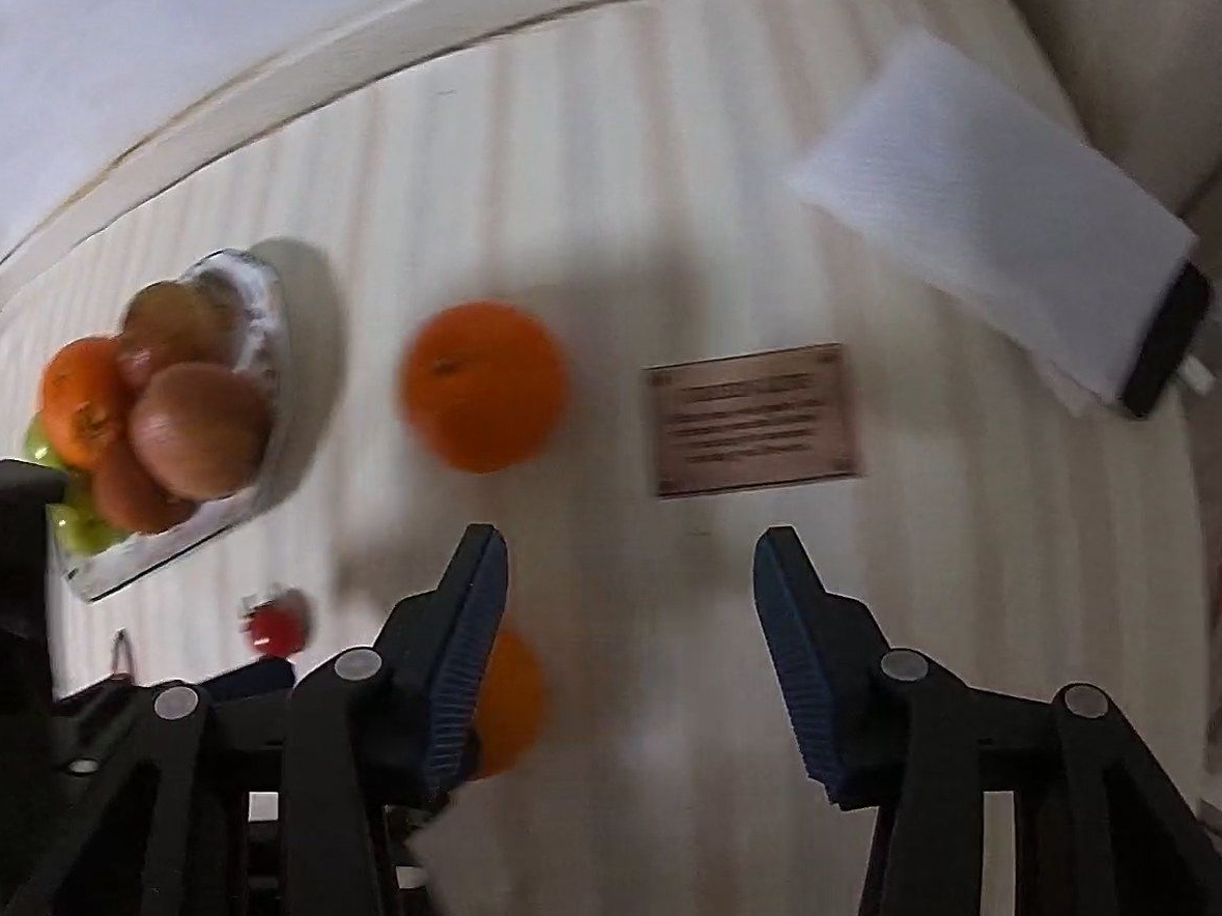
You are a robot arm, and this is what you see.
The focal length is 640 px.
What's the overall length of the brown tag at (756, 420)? 0.073 m.
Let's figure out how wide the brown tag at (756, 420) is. 0.049 m.
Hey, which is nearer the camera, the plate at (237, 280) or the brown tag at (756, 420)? The brown tag.
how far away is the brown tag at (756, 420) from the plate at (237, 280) 0.276 m.
